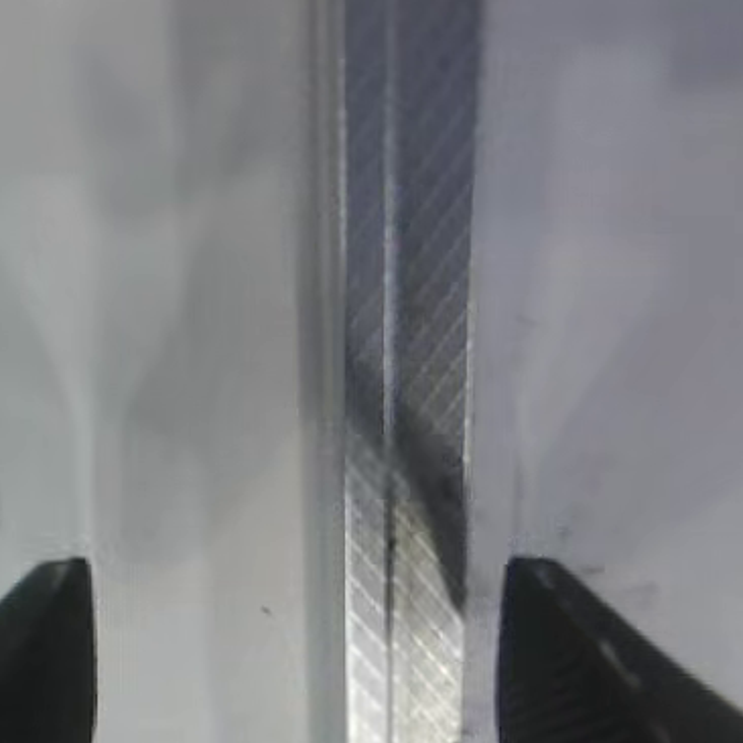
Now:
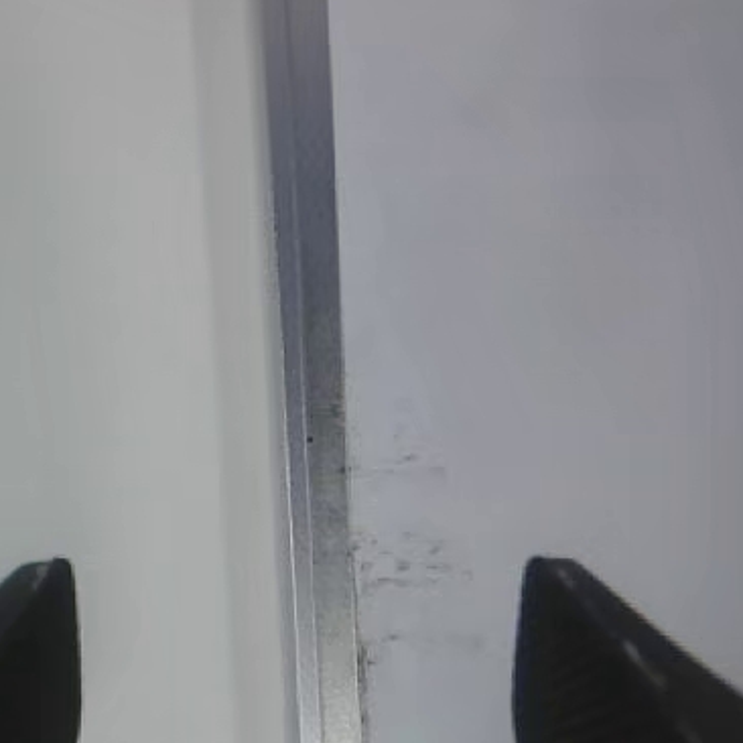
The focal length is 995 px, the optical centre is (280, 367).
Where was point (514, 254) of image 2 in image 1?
out of view
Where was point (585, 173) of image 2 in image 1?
out of view
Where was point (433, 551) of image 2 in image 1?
hidden
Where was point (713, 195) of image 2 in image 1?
out of view
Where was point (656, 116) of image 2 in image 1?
out of view
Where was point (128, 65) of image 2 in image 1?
out of view
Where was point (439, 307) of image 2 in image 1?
[670, 223]
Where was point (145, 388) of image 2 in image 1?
[67, 381]
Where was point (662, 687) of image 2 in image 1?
on the gripper
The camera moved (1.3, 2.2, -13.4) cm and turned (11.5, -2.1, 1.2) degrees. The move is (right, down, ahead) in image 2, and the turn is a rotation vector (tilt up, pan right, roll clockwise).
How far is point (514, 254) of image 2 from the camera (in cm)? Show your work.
Same point in image 1: out of view, so can't triangulate
Depth by eye ≈ 26.4 cm
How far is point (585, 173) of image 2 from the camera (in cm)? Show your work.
Same point in image 1: out of view, so can't triangulate
Depth by eye ≈ 26.3 cm
